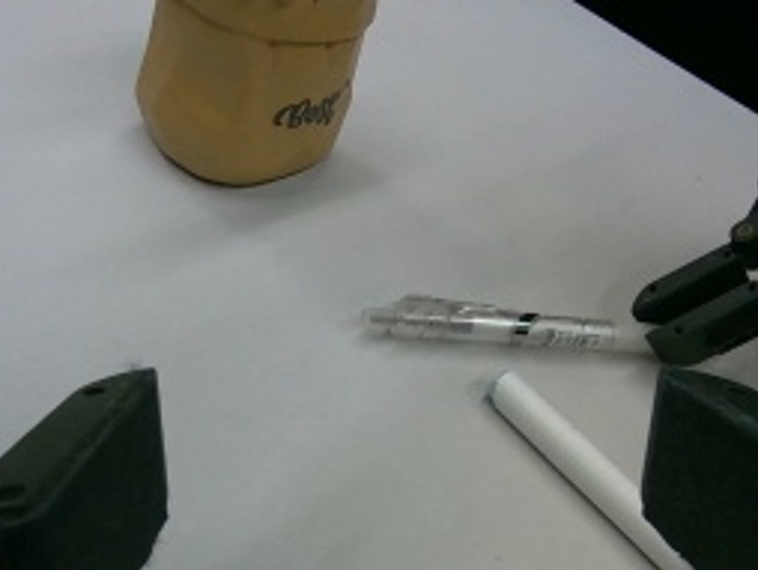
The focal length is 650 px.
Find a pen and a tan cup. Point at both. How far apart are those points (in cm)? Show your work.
Pen: pixel (422, 317), depth ≈ 22.7 cm
Tan cup: pixel (246, 70), depth ≈ 22.0 cm
Difference in the image plane ≈ 10.3 cm
Depth difference = 22.7 - 22.0 = 0.7 cm
Distance = sqrt(difference in the image plane^2 + depth difference^2) = sqrt(10.3^2 + 0.7^2) = 10.3 cm
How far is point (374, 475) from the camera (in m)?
0.185
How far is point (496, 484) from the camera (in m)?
0.194
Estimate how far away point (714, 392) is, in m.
0.087
